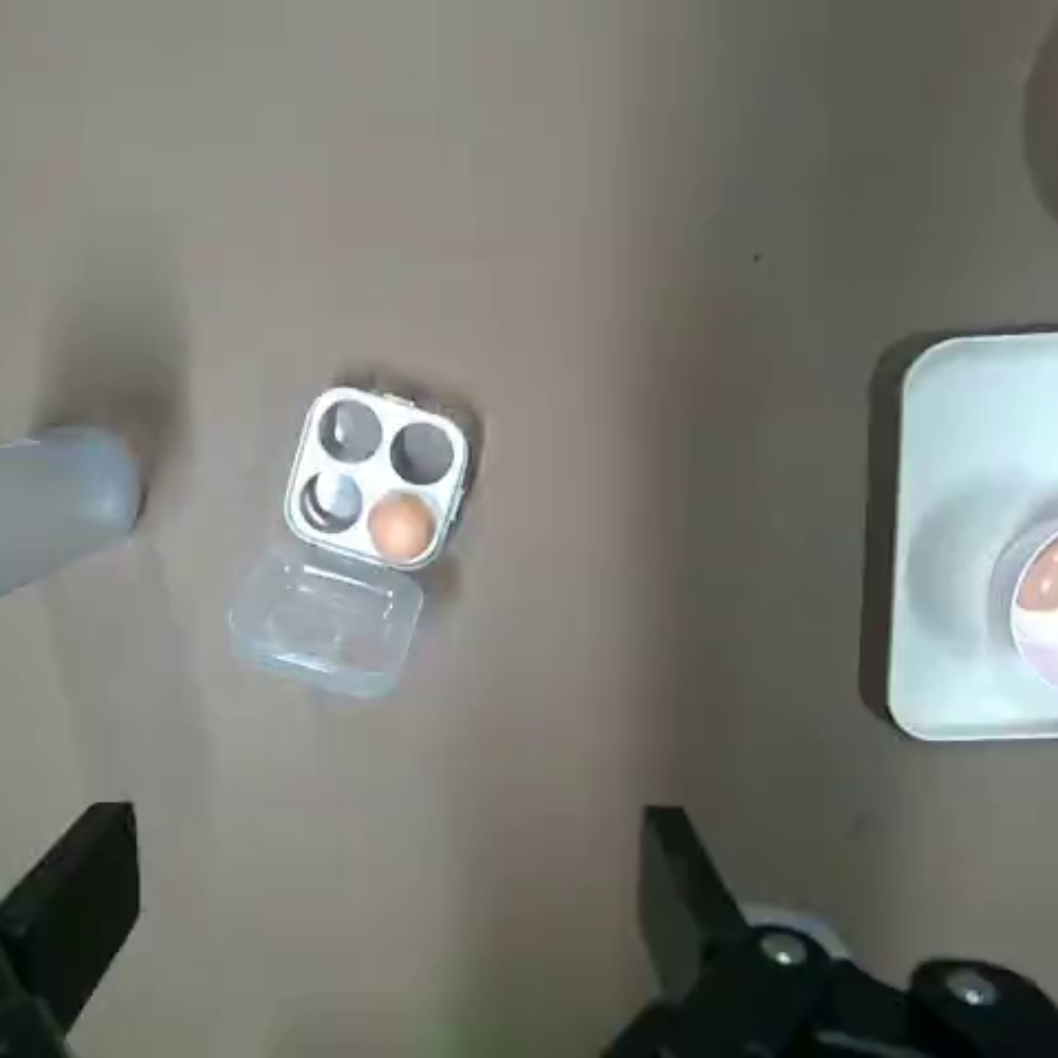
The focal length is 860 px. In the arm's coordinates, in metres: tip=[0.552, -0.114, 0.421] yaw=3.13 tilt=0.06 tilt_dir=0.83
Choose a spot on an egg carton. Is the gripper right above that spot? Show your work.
Egg carton: pixel (371, 446)
Going straight down, the gripper lands at: (462, 510)
Error right in the image ≈ -0.058 m
Error up in the image ≈ 0.044 m
Image right, in the arm's axes = (cos(yaw), sin(yaw)) = (cos(3.13), sin(3.13)) = (-1.000, 0.012)
Image up, in the arm's axes = (-sin(yaw), cos(yaw)) = (-0.012, -1.000)
Move = error right × image right + error up × image up = -0.058 × (-1.000, 0.012) + 0.044 × (-0.012, -1.000) = (0.057, -0.045) m
Goal = tip + move = (0.552, -0.114) + (0.057, -0.045) = (0.609, -0.159) m
Distance to move = √(0.057² + (-0.045)²) = 0.073 m
Lined up (within 0.02 m)? 0.073 ≥ 0.02, so no
